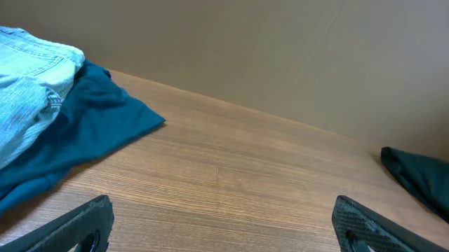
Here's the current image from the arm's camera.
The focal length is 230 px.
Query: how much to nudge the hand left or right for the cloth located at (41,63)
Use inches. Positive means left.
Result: 12.4
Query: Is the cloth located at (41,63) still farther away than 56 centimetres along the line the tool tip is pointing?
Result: no
